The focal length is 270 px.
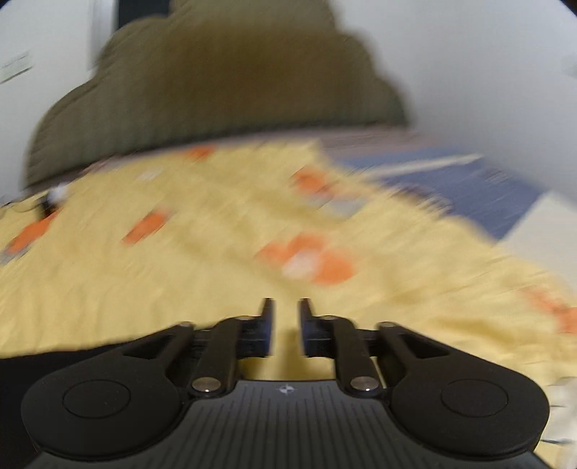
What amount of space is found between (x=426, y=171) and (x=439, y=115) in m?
1.023

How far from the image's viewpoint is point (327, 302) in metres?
0.209

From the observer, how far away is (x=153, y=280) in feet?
0.748

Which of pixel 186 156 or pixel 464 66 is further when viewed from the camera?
pixel 464 66

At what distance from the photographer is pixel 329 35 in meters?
1.040

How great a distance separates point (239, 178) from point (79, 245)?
0.295 metres

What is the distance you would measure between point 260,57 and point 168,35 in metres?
0.407

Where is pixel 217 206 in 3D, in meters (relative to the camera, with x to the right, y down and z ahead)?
(-0.096, -0.047, 0.361)

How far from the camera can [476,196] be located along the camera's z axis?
56.5 cm

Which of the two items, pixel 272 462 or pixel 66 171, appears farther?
pixel 66 171

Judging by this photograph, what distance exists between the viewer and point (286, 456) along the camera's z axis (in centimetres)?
3.6

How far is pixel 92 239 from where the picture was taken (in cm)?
28.9

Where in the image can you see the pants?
(54,357)

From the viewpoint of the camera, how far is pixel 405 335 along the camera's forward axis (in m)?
0.082

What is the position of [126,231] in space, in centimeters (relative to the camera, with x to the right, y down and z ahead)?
(-20.8, -1.2, 30.4)

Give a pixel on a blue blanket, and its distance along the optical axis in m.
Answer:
[451,184], 0.630 m

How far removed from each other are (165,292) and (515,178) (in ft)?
3.937

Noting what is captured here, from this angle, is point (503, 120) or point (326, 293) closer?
point (326, 293)

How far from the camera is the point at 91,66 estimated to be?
2.195 ft
